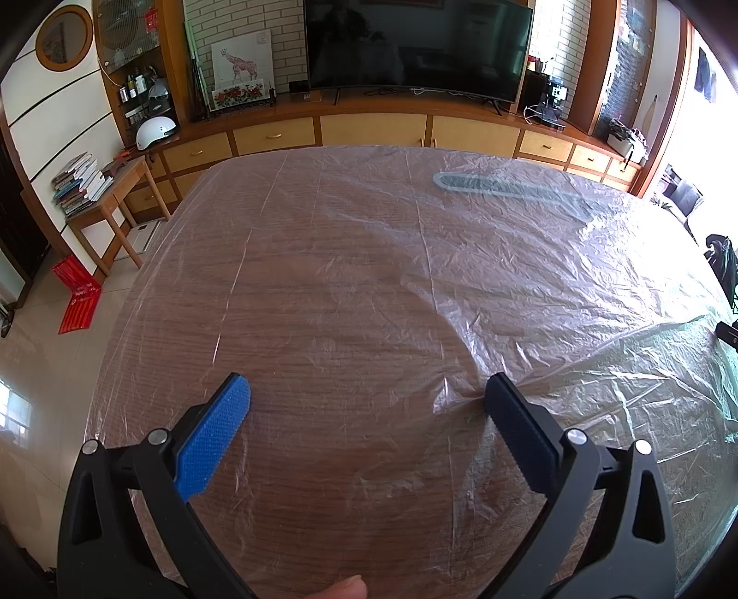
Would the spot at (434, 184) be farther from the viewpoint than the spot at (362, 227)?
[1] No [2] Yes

2

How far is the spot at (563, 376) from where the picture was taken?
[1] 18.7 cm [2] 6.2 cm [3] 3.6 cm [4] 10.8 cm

4

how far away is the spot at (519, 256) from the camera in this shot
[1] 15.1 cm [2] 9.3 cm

1

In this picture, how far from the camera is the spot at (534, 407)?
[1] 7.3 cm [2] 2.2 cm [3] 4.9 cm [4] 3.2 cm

1

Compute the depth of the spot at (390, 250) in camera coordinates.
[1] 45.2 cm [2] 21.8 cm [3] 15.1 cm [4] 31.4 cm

3

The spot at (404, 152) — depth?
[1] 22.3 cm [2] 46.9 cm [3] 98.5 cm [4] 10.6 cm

1

